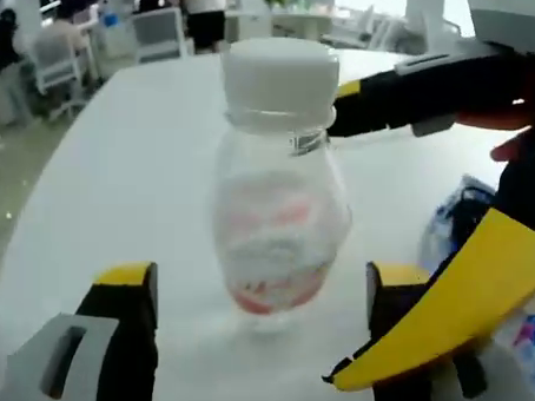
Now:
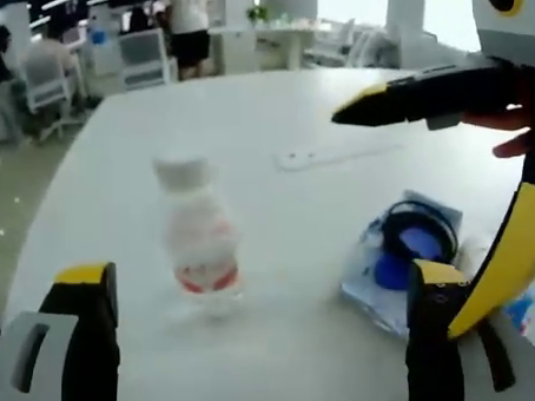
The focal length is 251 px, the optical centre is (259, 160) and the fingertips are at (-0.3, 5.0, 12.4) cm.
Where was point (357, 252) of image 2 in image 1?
[429, 245]
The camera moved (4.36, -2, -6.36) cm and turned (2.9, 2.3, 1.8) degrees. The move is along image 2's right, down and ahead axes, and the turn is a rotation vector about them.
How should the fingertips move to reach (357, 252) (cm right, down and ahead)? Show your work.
In image 1: (429, 245)
Lens distortion: too large to triangulate
Depth by eye ≈ 26.5 cm
Right of the camera ≈ 11.6 cm
Down from the camera ≈ 10.8 cm
Offset = (right, down, depth) − fingertips = (11.6, 10.8, 26.5) − (-0.3, 5.0, 12.4) = (11.9, 5.8, 14.1) cm
Between the fingers? no
